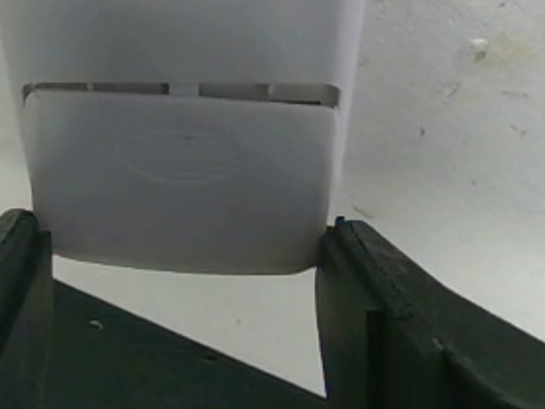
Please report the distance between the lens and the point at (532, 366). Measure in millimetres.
84 millimetres.
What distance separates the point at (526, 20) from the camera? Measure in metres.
0.145 metres.
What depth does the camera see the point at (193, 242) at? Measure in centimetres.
14.2 centimetres.
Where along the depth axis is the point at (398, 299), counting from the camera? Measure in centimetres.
10.6 centimetres.
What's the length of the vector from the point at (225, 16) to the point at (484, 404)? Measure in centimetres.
6.5 centimetres.
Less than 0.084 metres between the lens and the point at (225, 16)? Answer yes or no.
No.
